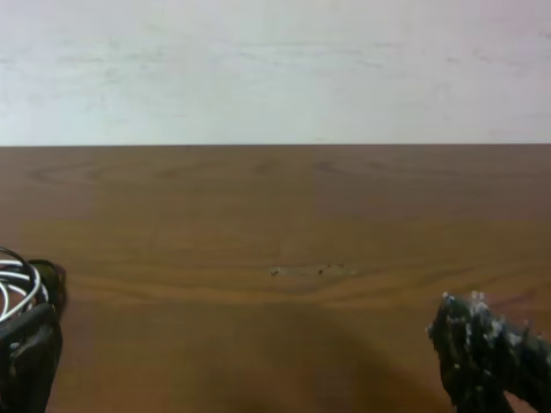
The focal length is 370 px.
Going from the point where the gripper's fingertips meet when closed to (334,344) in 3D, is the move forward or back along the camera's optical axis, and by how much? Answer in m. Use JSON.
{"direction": "forward", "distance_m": 0.181}

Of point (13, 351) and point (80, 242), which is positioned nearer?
point (13, 351)

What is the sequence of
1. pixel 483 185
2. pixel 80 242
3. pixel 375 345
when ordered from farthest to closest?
pixel 483 185 > pixel 80 242 > pixel 375 345

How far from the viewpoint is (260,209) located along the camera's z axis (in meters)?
0.433

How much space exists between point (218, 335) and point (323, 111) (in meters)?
0.400

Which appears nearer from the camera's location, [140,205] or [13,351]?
[13,351]

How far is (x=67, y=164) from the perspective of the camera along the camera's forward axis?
531 millimetres

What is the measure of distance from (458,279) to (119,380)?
11.24 inches

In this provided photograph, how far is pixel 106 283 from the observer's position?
1.058 feet

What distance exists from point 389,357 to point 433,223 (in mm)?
192

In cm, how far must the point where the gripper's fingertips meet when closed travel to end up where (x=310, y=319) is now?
21.1

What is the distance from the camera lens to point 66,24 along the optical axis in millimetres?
499

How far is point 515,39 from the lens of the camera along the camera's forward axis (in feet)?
1.768

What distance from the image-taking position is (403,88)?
565mm

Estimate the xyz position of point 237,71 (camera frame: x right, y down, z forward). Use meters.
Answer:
(-0.057, -0.198, 0.541)

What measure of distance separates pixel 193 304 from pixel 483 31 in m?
0.525

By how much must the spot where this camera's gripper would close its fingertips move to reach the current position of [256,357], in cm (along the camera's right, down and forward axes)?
(-0.4, 7.3, 17.0)

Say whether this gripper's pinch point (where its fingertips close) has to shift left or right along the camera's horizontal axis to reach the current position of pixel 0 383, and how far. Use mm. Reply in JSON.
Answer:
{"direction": "left", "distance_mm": 44}

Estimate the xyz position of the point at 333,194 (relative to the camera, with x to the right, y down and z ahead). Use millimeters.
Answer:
(69, -15, 463)

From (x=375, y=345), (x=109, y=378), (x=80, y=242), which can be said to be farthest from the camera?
(x=80, y=242)

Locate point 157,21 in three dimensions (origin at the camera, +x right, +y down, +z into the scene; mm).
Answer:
(-165, -259, 503)

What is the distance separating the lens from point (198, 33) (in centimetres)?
51.3

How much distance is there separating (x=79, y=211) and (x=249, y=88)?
297 millimetres

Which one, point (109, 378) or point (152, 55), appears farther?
point (152, 55)

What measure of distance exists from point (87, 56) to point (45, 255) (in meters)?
0.321

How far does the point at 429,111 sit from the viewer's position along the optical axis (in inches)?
22.96

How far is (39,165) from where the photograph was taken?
527 millimetres
